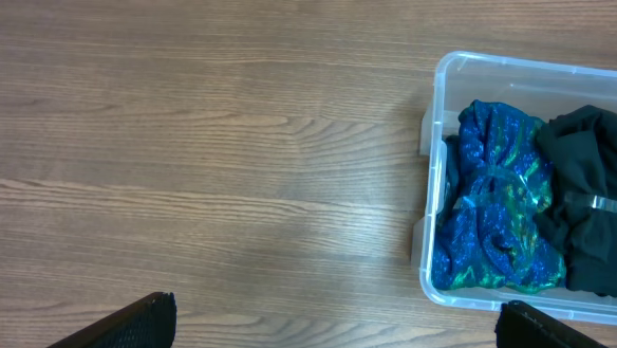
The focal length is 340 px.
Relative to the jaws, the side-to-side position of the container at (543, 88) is 250 millimeters to the right.
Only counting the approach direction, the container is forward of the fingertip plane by 363 millimeters.
